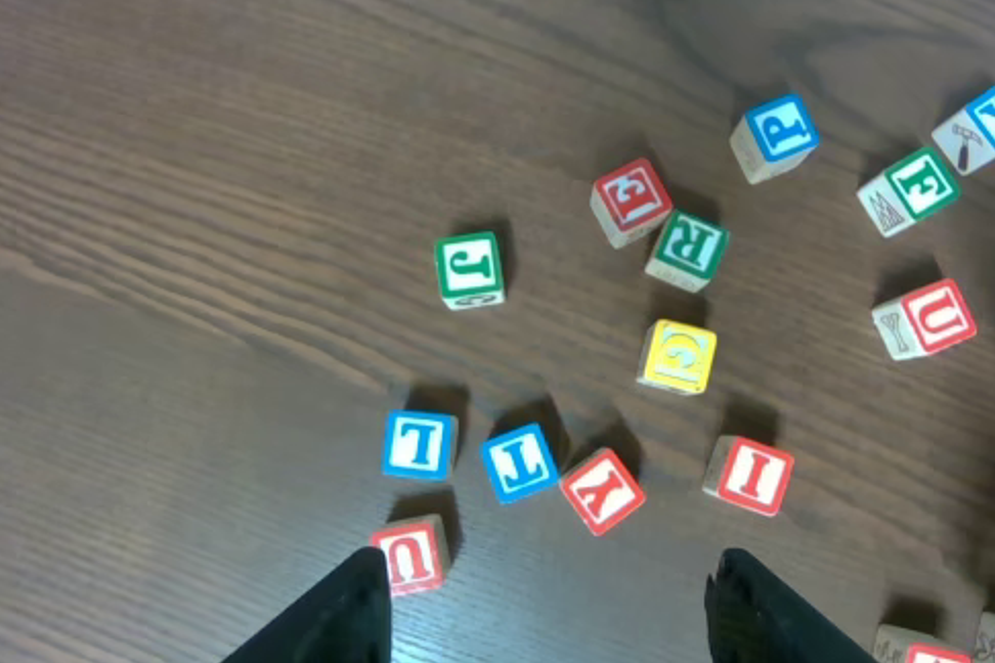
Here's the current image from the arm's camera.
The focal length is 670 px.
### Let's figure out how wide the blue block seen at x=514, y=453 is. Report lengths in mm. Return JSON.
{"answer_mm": 31}

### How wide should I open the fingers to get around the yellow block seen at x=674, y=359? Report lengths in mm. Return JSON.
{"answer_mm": 32}

